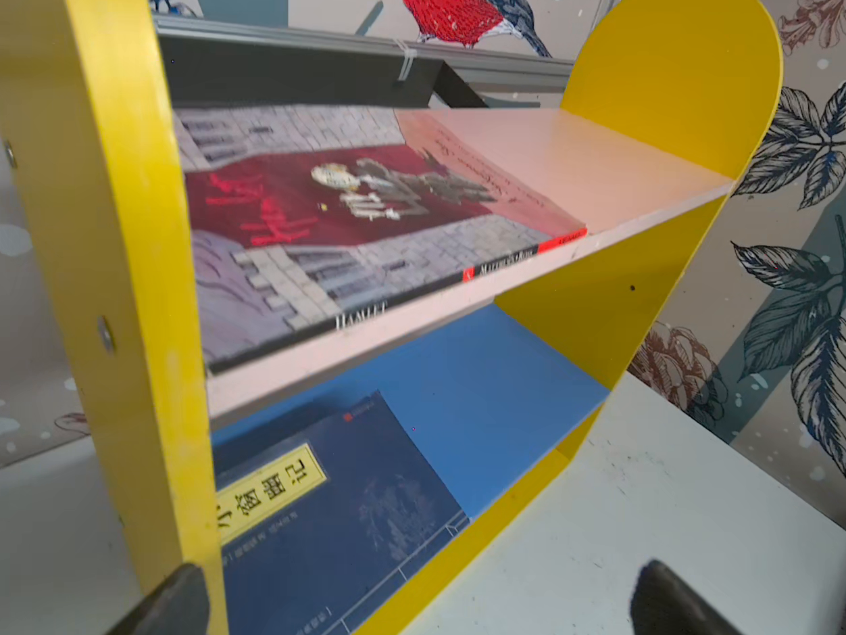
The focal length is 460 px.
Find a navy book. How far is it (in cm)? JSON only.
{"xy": [337, 510], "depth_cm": 33.5}
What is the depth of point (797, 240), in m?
0.67
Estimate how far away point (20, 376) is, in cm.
48.3
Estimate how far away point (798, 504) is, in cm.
69.4
